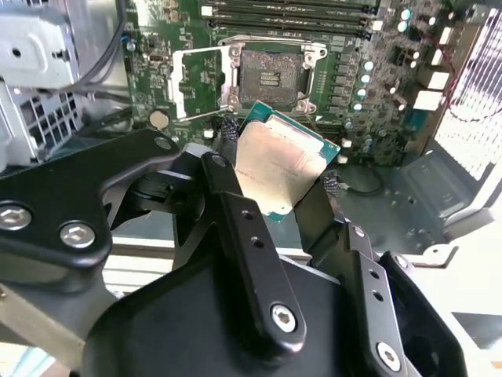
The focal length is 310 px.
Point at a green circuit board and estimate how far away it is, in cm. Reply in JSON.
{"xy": [333, 92], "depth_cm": 30.8}
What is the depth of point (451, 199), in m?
0.25
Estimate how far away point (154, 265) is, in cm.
24.9
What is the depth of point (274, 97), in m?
0.32
